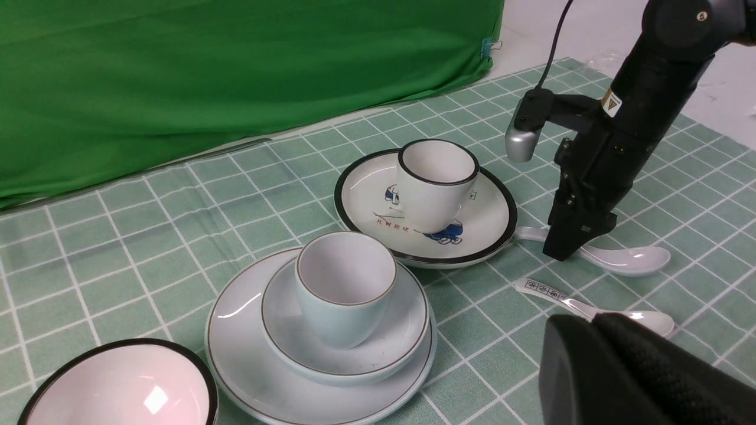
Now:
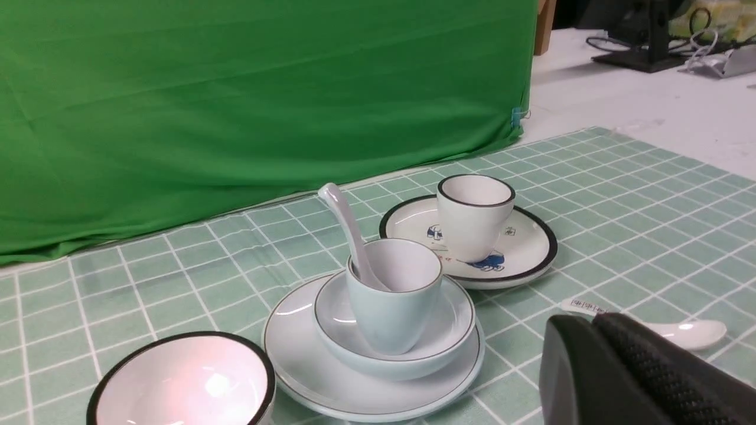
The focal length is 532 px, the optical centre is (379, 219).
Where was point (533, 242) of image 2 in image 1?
[492, 210]
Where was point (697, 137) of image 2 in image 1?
hidden
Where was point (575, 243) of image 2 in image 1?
[535, 208]
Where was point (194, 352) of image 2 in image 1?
[131, 361]
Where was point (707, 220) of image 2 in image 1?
[668, 181]
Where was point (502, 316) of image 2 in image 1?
[456, 297]
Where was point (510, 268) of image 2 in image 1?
[468, 243]
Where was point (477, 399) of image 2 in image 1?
[426, 397]
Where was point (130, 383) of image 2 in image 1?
[62, 403]
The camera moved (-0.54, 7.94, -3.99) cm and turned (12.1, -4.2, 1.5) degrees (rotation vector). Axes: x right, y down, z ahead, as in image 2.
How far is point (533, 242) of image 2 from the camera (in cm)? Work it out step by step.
Match in image 1: (492, 210)
Lens distortion: small
With the camera's turn undone = (492, 210) rotated by (-12.1, 4.2, -1.5) degrees = (537, 321)
Parallax in y = 321 - 242 = 79 px
Pixels from centre = 321 - 219 = 102 px
Depth = (focal length * move down - pixels from centre * move ahead) / parallax = (532 * 7.94 - 102 * (-3.99)) / 79 = (4224.08 - (-406.98)) / 79 = 4631.06 / 79 = 58.6 cm
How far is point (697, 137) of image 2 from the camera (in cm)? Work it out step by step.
Match in image 1: hidden, so can't triangulate
Estimated depth: about 93.3 cm
